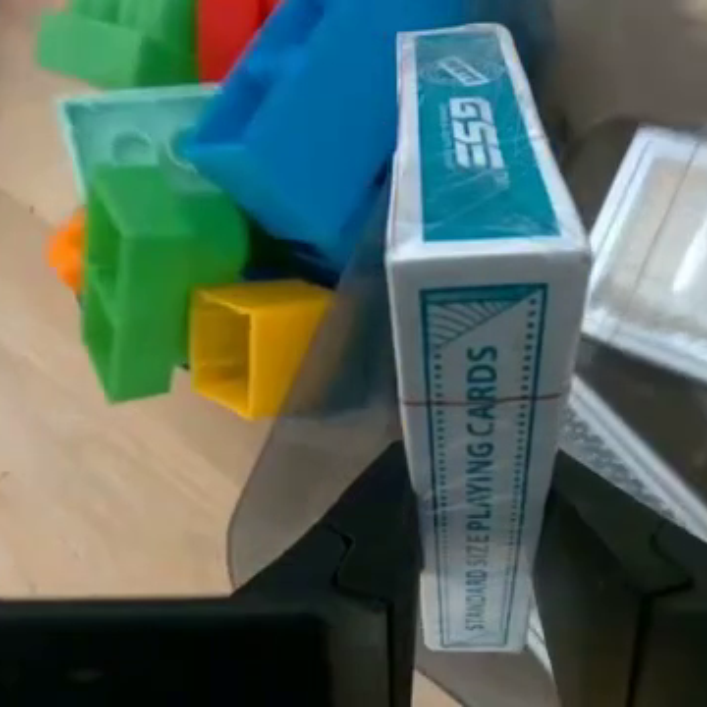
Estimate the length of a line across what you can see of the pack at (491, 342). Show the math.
True span ≈ 1.8 cm
Endpoints: (394, 350), (578, 335)
Apparent span = √((578 − 394)² + (350 − 335)²) = 185 px
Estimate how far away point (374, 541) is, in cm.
6.9
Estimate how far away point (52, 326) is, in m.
0.353
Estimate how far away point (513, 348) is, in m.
0.063
